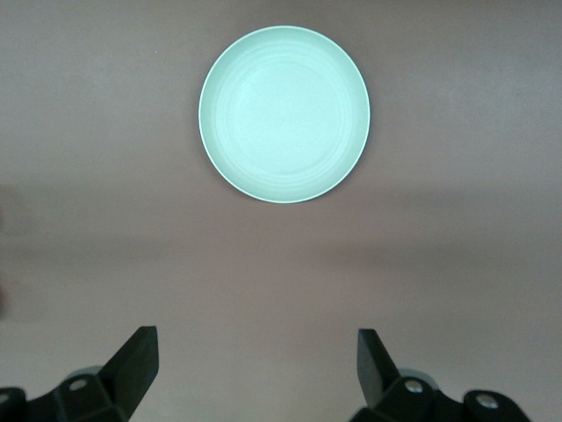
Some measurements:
From where the picture was taken, the green plate at 283,114 is about 466mm away.
The surface at 421,81 is at a depth of 455mm.
The surface at 30,136 has a depth from the camera of 482mm.
The surface at 197,37 has a depth from the camera of 448mm.
From the viewpoint of this photo, the surface at 405,175 is 485mm away.
